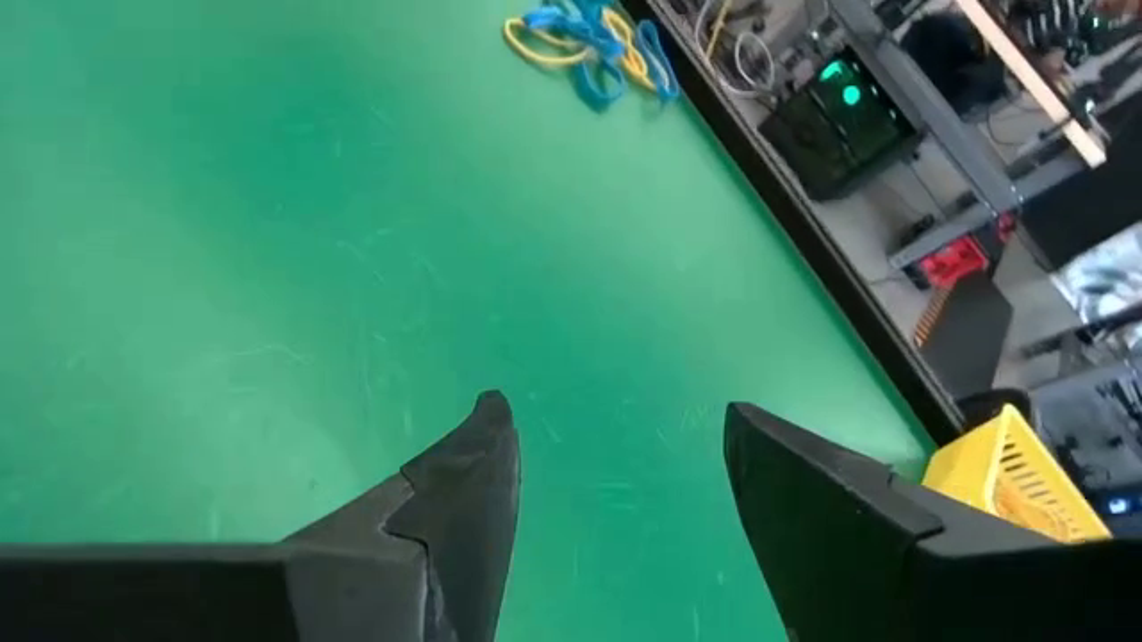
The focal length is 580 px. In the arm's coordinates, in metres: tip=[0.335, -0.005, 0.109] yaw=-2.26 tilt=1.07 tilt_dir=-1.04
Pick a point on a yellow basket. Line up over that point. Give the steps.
Yellow basket: at (1037, 496)
Going straight down, the gripper lands at: (429, 543)
Gap right in the image ≈ 0.370 m
Gap up in the image ≈ 0.067 m
Image right, in the arm's axes = (cos(yaw), sin(yaw)) = (cos(-2.26), sin(-2.26)) = (-0.636, -0.772)
Image up, in the arm's axes = (-sin(yaw), cos(yaw)) = (0.772, -0.636)
Move = gap right × image right + gap up × image up = 0.370 × (-0.636, -0.772) + 0.067 × (0.772, -0.636) = (-0.184, -0.328) m
Target = tip + move = (0.335, -0.005) + (-0.184, -0.328) = (0.151, -0.333) m
Length of the move = √((-0.184)² + (-0.328)²) = 0.376 m
Lined up to begin with (within 0.02 m)? 0.376 ≥ 0.02, so no
